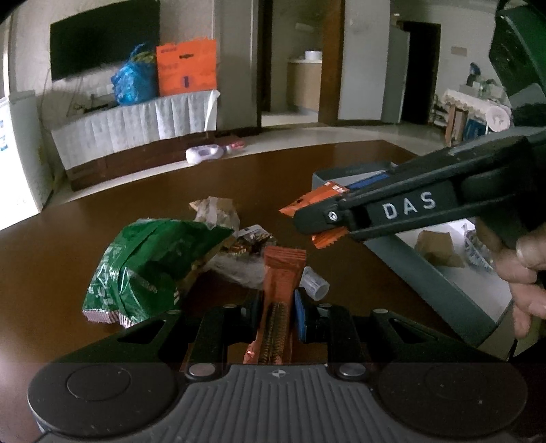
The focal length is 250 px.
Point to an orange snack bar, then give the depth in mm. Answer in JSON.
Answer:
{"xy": [281, 293], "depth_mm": 141}

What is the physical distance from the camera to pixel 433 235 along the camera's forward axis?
25.0cm

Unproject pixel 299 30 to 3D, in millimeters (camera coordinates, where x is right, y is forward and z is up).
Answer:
(308, 2850, 2934)

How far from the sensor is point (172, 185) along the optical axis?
40.0 centimetres

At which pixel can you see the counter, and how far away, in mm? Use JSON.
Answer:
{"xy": [137, 191], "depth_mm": 389}

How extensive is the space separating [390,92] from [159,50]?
2.932 metres

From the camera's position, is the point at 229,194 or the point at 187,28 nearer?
the point at 229,194

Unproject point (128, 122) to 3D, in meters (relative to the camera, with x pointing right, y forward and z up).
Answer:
(-0.985, 1.352, 0.718)

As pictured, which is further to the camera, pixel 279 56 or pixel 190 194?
pixel 279 56

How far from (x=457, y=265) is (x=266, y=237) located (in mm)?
218

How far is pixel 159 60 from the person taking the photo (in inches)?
48.37

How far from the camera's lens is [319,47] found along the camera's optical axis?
10.233ft

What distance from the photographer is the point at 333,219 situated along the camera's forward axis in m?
0.140

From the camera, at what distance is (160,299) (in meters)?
0.173

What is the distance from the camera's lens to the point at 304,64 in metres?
2.850

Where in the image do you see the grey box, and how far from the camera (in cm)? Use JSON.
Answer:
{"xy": [440, 287], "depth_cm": 19.3}

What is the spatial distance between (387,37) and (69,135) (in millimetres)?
3509

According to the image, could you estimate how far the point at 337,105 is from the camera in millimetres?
2570

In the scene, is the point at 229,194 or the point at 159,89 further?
the point at 159,89

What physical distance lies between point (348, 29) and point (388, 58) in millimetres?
834
